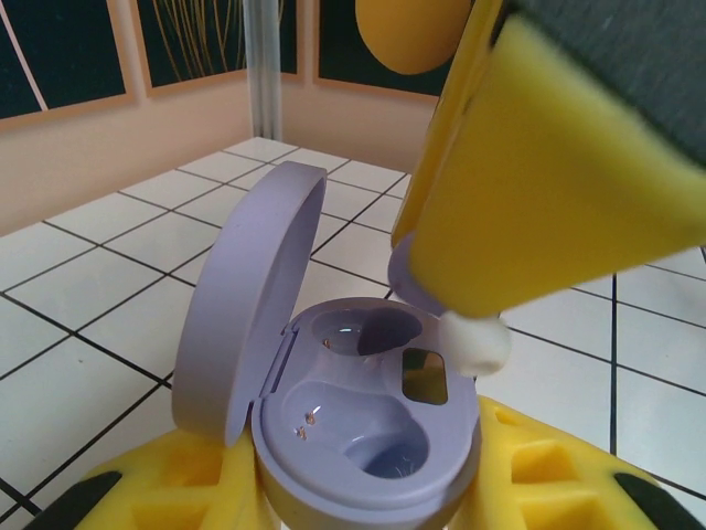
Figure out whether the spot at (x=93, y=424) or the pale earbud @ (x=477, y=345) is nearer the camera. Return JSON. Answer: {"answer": "pale earbud @ (x=477, y=345)"}
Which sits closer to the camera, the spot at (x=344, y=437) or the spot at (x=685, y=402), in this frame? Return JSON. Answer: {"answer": "spot at (x=344, y=437)"}
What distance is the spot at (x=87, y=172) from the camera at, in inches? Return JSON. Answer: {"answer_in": 21.5}
